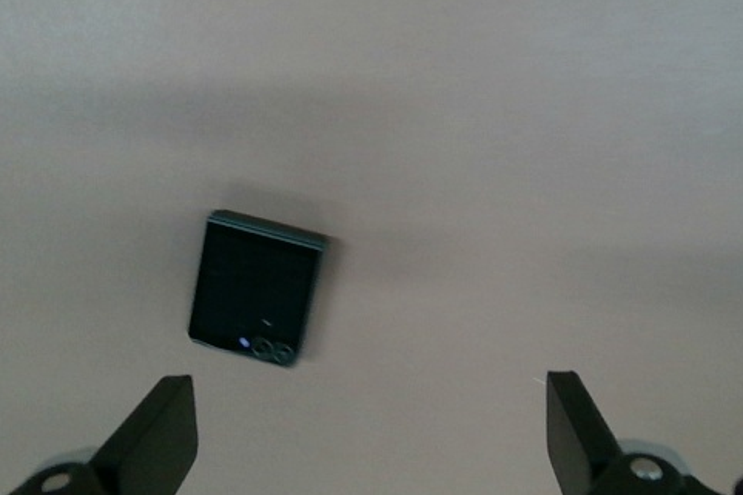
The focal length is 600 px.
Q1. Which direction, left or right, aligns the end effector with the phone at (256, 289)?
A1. The phone at (256, 289)? left.

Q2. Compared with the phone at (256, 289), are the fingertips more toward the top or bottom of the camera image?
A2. The fingertips are closer to the bottom edge than the phone at (256, 289).

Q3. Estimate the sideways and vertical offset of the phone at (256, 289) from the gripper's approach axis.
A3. Move the gripper 0.079 m left and 0.035 m down.

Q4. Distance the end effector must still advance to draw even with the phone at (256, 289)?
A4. Around 0.190 m forward.

